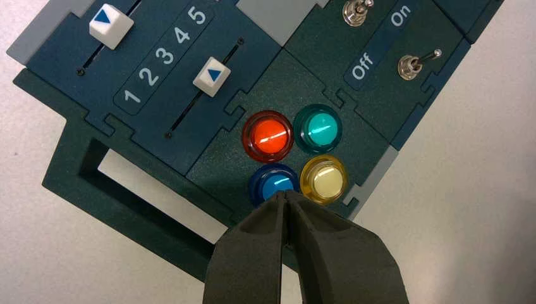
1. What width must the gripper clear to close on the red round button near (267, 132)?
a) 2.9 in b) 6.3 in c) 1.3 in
c
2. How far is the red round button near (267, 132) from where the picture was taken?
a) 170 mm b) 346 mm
a
